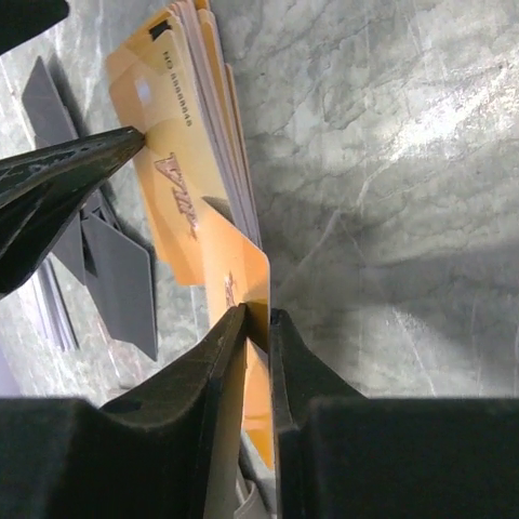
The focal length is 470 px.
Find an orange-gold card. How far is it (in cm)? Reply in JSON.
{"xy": [150, 72], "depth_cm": 16.3}
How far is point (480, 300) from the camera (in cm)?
12.1
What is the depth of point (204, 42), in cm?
15.3
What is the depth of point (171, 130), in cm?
16.5
